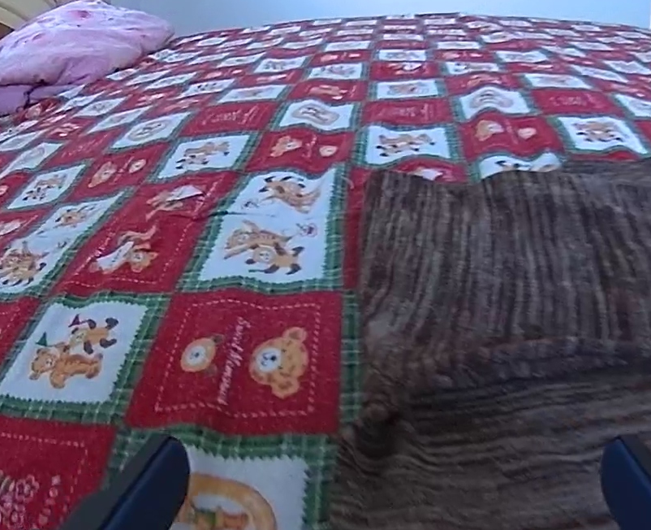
[INFO] estimated 3D distance, the folded pink duvet at (x=58, y=59) to the spot at pixel (x=384, y=176): 832 millimeters
[INFO] camera-to-folded pink duvet at (x=58, y=59) distance: 798 millimeters
[INFO] distance camera to the spot at pixel (x=143, y=119): 519 millimeters
[INFO] measured depth of the spot at pixel (x=276, y=111): 475 millimeters
[INFO] distance from camera to the spot at pixel (x=214, y=125): 457 millimeters
